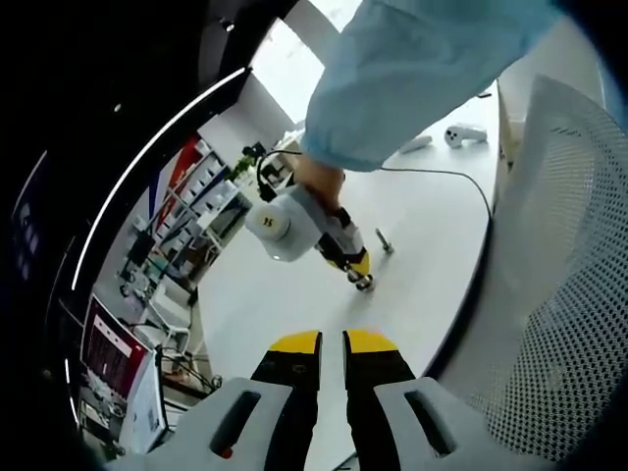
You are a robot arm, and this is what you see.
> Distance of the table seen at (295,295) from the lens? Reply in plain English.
The image puts the table seen at (295,295) at a depth of 18.7 inches.
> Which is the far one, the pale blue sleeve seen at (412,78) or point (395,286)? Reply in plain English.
Seen from the camera, of the pale blue sleeve seen at (412,78) and point (395,286) the further one is point (395,286).
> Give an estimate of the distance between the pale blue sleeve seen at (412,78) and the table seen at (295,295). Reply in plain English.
distance from the pale blue sleeve seen at (412,78) to the table seen at (295,295) is roughly 18.3 inches
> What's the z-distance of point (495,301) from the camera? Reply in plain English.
From the lens, point (495,301) is about 8.3 inches away.
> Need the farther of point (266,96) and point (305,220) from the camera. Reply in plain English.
Comparing point (305,220) and point (266,96), the more distant object is point (266,96).
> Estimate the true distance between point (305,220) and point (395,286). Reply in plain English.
The direct distance between point (305,220) and point (395,286) works out to 8.2 inches.
